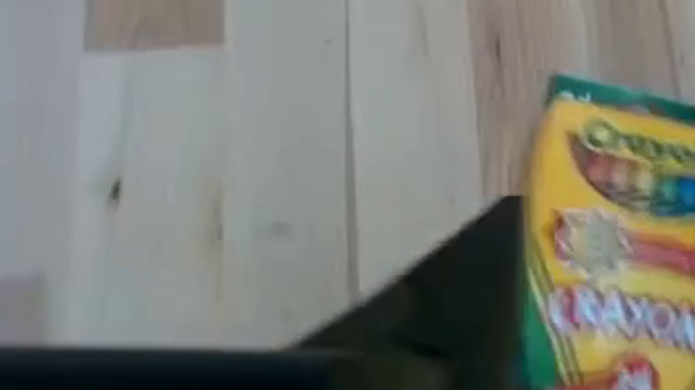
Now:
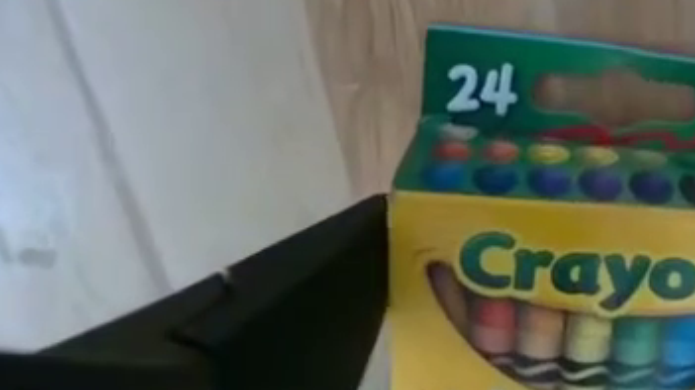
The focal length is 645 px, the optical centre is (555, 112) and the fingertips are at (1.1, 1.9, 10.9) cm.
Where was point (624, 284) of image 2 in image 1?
[660, 153]
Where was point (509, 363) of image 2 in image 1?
[604, 187]
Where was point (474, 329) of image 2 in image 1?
[588, 167]
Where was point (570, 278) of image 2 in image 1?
[636, 146]
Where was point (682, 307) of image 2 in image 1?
[688, 170]
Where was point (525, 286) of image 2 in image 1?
[614, 148]
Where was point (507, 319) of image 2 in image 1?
[605, 164]
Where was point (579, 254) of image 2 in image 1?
[640, 136]
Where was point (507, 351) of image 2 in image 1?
[604, 180]
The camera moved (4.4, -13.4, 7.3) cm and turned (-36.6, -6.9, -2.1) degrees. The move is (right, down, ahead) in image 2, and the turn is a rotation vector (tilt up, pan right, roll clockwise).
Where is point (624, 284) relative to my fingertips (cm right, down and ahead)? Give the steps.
Match in image 1: (660, 153)
Lens distortion: small
With the camera's turn undone = (660, 153) rotated by (36.6, 6.9, 2.1) degrees = (780, -306)
Disparity in y = -306 - 284 = -590 px
Pixels from centre = -306 - 112 = -418 px
Depth = (focal length * move down - pixels from centre * move ahead) / disparity = (645 * (-13.4) - (-418) * 7.3) / (-590) = (-8643 - (-3051.4)) / (-590) = -5591.6 / (-590) = 9.5 cm
Right of the camera = (x - centre x) * depth / focal length = (624 - 555) * 9.5 / 645 = 1.0 cm
Down from the camera = (y - centre y) * depth / focal length = (284 - 112) * 9.5 / 645 = 2.5 cm
Offset = (right, down, depth) - fingertips = (1.0, 2.5, 9.5) - (1.1, 1.9, 10.9) = (-0.1, 0.6, -1.4) cm
Between the fingers? yes
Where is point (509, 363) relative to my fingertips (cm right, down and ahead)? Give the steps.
Match in image 1: (604, 187)
Lens distortion: small
With the camera's turn undone = (604, 187) rotated by (36.6, 6.9, 2.1) degrees = (705, -259)
Disparity in y = -259 - 363 = -622 px
Pixels from centre = -259 - 112 = -371 px
Depth = (focal length * move down - pixels from centre * move ahead) / disparity = (645 * (-13.4) - (-371) * 7.3) / (-622) = (-8643 - (-2708.3)) / (-622) = -5934.7 / (-622) = 9.5 cm
Right of the camera = (x - centre x) * depth / focal length = (509 - 555) * 9.5 / 645 = -0.7 cm
Down from the camera = (y - centre y) * depth / focal length = (363 - 112) * 9.5 / 645 = 3.7 cm
Offset = (right, down, depth) - fingertips = (-0.7, 3.7, 9.5) - (1.1, 1.9, 10.9) = (-1.8, 1.8, -1.4) cm
Between the fingers? maybe
